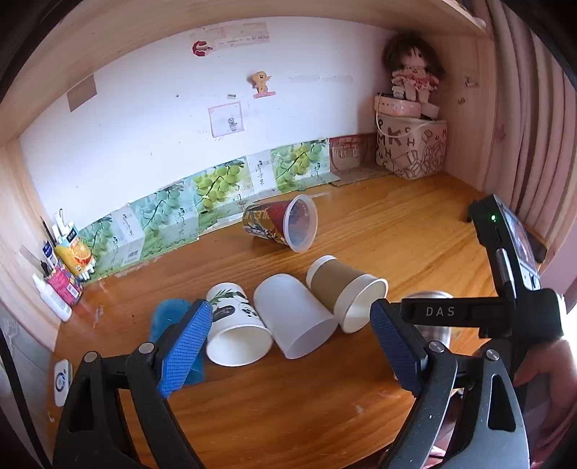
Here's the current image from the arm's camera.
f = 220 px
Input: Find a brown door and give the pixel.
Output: not in frame
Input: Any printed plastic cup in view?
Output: yes
